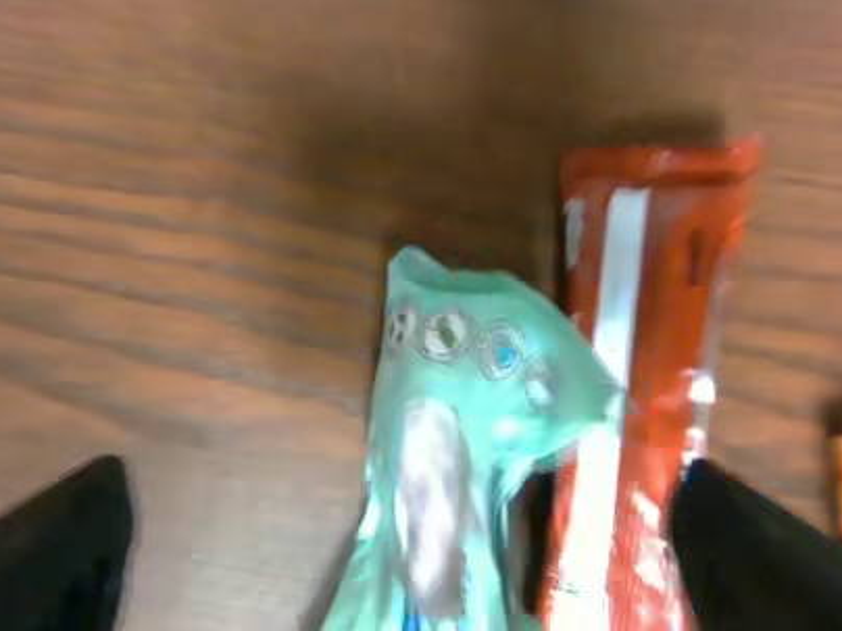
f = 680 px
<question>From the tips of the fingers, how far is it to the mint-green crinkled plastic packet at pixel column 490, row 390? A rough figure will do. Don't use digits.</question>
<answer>Six centimetres.</answer>
